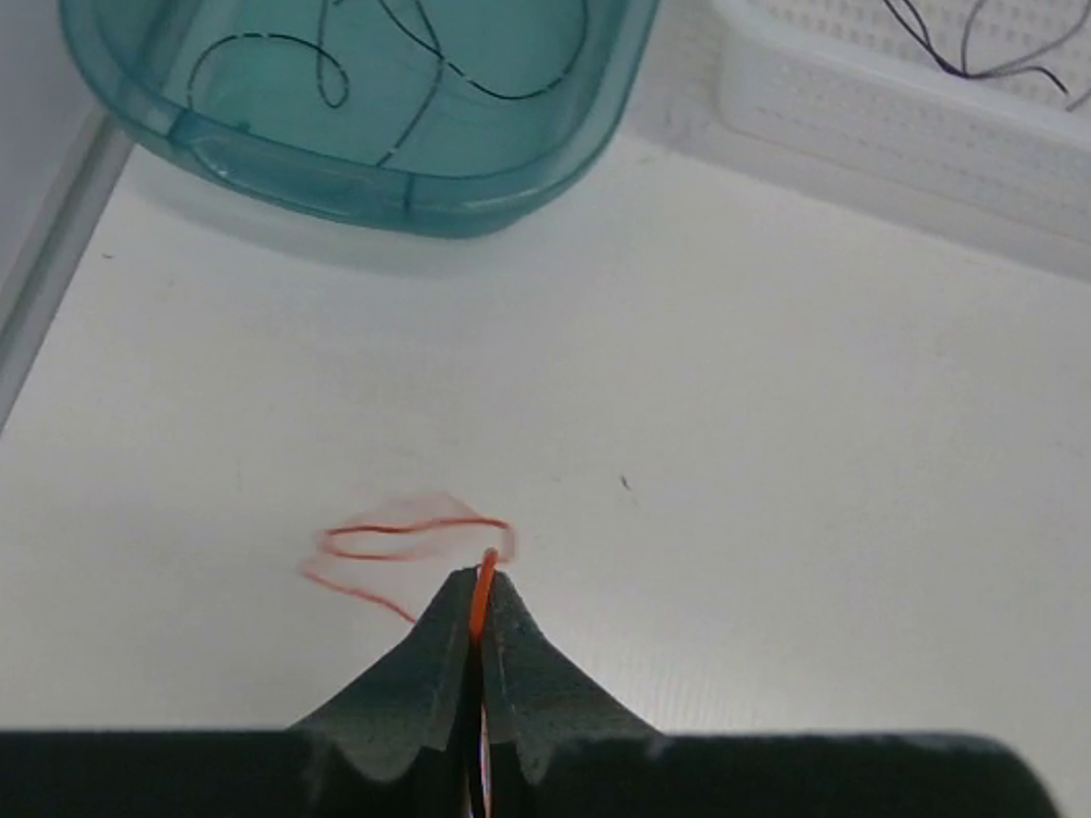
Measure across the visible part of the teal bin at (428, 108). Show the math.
Real size: about 21.3 cm
Opposite edges: (112, 110), (620, 110)
Size in the image = 620 - 112 = 508 px
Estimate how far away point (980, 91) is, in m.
0.324
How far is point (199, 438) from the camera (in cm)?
38.7
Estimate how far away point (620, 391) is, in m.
0.401
